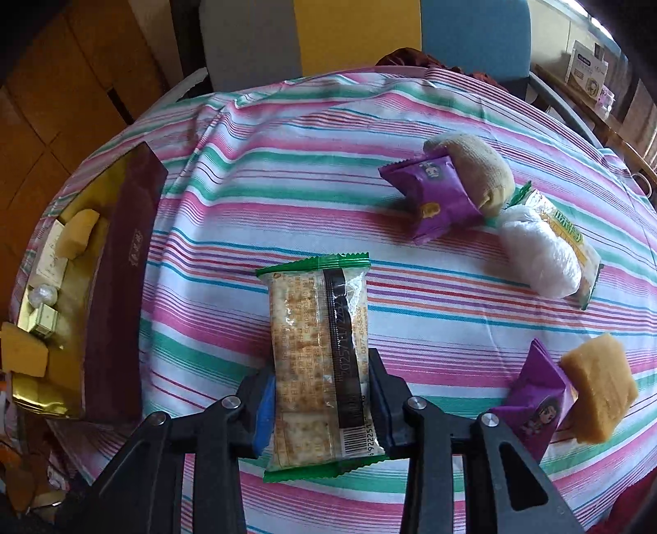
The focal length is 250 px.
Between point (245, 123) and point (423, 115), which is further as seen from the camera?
point (245, 123)

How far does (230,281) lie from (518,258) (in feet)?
0.631

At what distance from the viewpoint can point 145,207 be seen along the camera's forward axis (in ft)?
0.610

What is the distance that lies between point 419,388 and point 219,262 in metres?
0.151

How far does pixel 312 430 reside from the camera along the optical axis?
90mm

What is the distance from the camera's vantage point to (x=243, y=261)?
0.165 metres

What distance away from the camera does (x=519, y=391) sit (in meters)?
0.100

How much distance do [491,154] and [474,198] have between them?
0.043 m

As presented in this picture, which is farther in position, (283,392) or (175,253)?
(175,253)

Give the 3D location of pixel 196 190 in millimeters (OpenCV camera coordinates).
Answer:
(-113, -86, 193)

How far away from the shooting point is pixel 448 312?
0.137 metres

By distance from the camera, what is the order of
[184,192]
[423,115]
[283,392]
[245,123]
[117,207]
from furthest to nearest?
[245,123]
[423,115]
[184,192]
[117,207]
[283,392]

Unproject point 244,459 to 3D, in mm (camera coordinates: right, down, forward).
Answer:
(-43, 95, 110)

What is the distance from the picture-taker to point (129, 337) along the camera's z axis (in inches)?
5.49

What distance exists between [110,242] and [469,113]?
15.28 inches

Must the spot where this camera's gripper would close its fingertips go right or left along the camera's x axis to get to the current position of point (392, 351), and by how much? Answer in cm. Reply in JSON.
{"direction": "right", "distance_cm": 3.7}

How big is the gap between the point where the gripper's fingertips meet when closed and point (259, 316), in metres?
0.047

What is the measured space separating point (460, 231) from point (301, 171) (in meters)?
0.135

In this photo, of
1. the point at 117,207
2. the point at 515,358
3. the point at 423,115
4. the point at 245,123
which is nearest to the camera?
the point at 515,358

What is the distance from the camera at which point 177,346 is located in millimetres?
137

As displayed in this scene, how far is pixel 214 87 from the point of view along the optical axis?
67.4 centimetres

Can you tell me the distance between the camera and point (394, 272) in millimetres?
151

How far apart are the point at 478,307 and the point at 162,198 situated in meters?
0.296

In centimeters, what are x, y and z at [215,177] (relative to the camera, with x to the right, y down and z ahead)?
(-10.4, -10.7, 21.2)

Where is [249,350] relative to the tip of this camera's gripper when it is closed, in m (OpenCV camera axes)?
(-0.044, 0.000, 0.010)

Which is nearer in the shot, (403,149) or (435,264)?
(435,264)

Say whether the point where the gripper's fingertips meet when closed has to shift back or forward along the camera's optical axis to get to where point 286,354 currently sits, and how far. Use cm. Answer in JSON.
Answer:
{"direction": "back", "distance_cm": 2.9}
